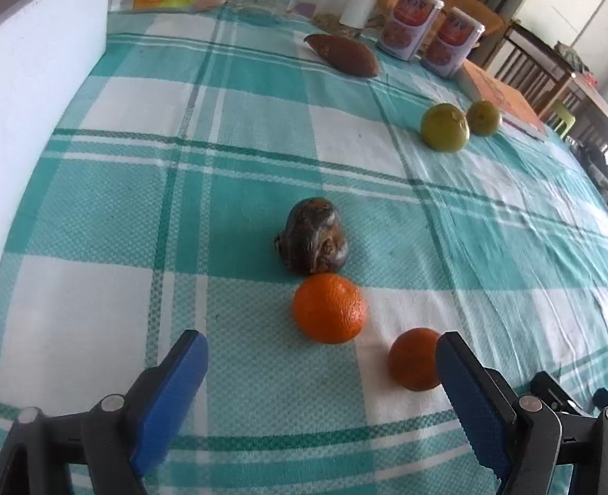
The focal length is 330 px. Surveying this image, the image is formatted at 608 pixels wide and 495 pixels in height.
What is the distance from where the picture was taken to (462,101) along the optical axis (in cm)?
42.3

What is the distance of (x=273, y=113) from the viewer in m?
0.246

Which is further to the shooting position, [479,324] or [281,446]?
[479,324]

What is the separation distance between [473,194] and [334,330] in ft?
0.696

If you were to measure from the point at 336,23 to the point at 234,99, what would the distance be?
27.4 cm

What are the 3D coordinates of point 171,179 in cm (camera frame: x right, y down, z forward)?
(-7.7, -3.9, 18.0)

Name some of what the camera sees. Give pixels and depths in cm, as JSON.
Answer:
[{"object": "brown oblong fruit", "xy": [341, 55], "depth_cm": 31.7}, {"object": "dark brown wrinkled fruit", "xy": [314, 236], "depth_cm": 15.4}]

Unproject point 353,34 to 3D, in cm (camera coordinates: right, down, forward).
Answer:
(6.9, -31.5, 41.4)

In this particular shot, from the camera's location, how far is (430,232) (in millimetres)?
225

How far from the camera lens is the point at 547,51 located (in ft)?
4.439

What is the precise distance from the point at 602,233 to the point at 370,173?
0.476 m

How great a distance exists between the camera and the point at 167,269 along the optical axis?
0.150 meters

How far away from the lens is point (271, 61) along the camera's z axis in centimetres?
29.7

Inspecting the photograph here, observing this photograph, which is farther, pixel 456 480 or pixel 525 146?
pixel 525 146

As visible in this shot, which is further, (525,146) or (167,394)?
(525,146)

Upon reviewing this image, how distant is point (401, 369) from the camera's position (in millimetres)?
144

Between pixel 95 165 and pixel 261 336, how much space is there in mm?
141

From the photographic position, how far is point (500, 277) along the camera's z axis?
22.7 centimetres
